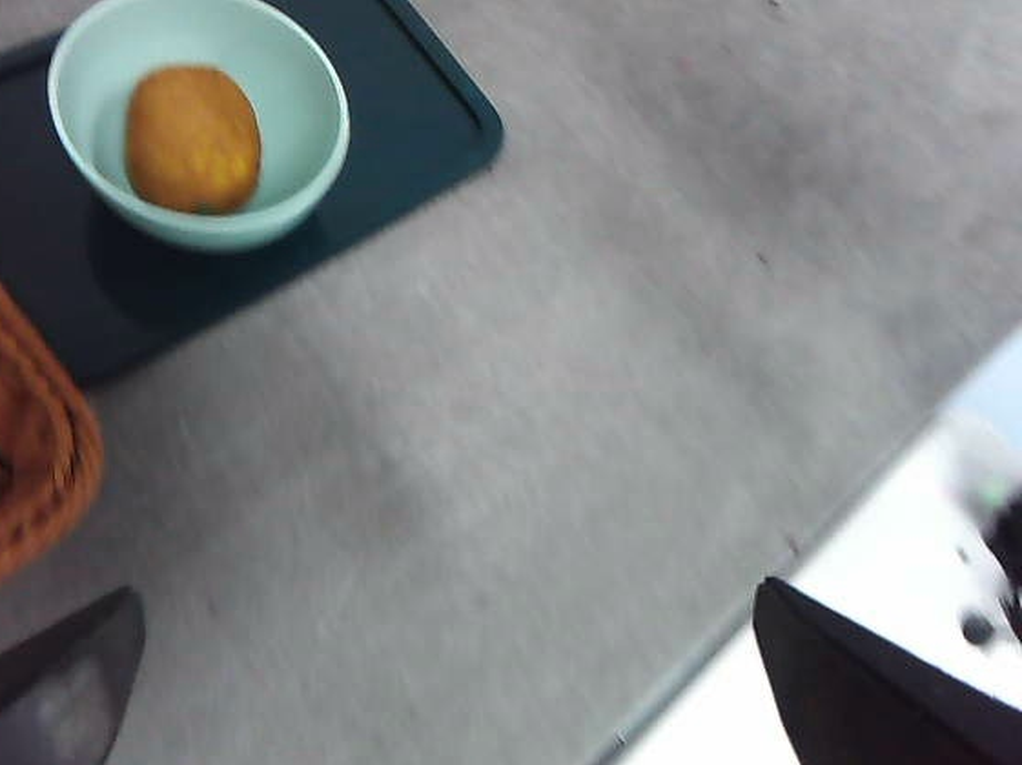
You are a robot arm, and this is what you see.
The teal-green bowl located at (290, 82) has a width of 5 in.
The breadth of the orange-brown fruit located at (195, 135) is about 2 in.
